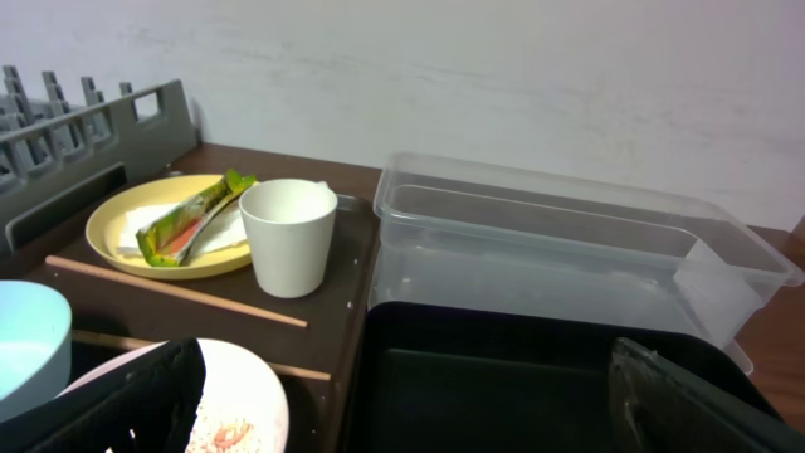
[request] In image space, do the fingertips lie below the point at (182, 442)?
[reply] No
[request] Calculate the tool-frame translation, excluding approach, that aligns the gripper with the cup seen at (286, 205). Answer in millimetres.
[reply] 101 mm to the left and 63 mm down
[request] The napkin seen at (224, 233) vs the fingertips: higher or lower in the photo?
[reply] Higher
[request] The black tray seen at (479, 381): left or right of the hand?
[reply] Right
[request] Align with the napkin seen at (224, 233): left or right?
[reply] Left
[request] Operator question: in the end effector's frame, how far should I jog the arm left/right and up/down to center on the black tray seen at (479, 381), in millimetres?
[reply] 59 mm to the right and 159 mm down
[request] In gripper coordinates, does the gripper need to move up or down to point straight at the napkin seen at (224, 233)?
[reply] Down
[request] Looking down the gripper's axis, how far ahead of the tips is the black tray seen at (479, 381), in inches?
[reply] Approx. 6.1 in
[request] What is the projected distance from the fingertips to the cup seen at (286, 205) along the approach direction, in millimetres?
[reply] Approx. 262 mm
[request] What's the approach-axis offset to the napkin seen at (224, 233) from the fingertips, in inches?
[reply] Approx. 11.7 in
